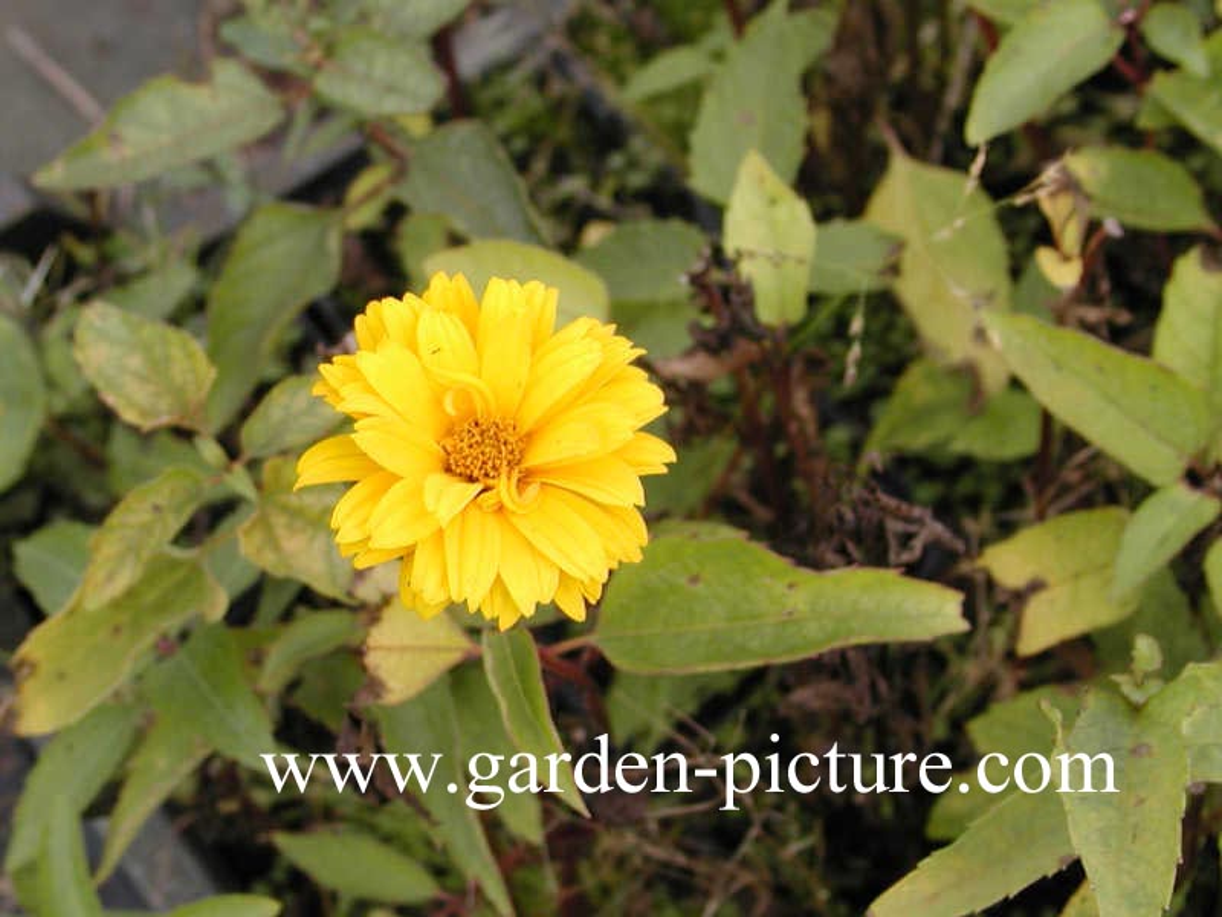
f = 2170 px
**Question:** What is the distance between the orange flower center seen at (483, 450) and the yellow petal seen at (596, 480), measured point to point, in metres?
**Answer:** 0.026 metres

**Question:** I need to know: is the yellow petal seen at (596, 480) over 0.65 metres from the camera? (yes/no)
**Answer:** no

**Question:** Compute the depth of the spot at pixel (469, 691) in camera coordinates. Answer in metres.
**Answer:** 0.501 metres

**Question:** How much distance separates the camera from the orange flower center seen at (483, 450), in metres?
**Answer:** 0.414 metres

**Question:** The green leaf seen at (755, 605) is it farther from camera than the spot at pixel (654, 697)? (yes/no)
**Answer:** no

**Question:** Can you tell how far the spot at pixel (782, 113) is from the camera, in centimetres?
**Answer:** 58.7 centimetres

